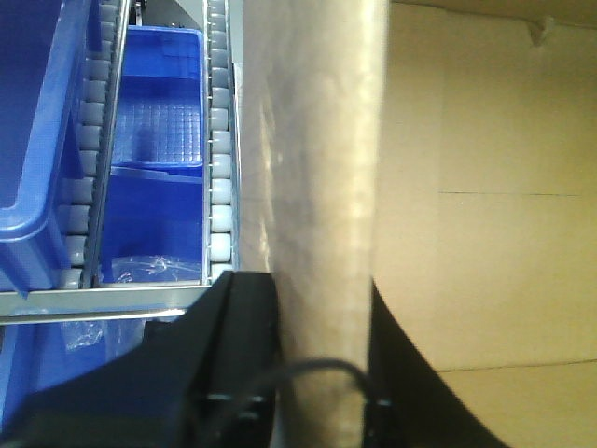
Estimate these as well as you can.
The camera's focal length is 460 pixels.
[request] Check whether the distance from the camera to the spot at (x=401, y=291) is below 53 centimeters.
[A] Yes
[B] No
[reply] A
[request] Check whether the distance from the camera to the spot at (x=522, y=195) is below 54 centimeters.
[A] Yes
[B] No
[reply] A
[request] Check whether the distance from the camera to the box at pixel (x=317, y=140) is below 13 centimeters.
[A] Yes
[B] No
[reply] A
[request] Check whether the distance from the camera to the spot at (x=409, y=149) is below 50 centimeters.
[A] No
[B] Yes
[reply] B
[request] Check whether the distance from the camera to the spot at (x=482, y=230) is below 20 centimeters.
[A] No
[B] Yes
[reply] A
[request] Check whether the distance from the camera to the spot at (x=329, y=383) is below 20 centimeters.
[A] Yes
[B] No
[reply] A
